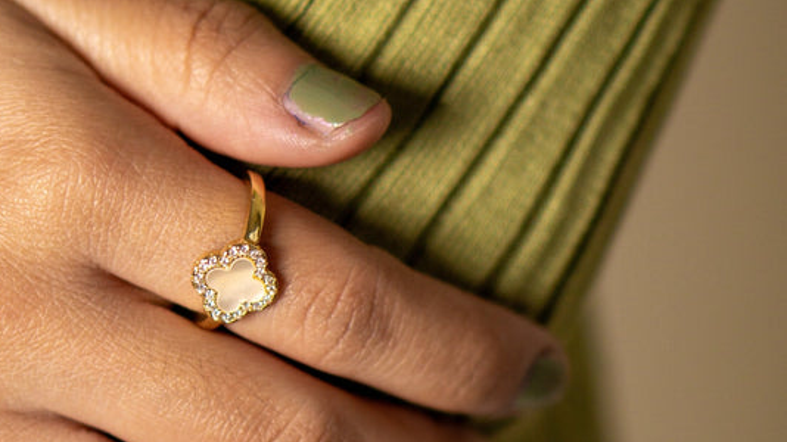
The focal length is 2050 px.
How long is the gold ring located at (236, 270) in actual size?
0.02 m
